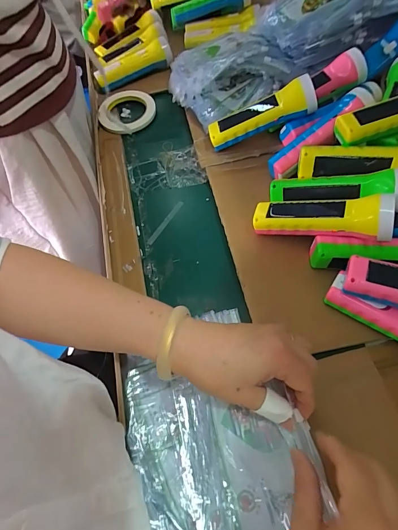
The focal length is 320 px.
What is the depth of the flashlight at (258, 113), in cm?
48.3
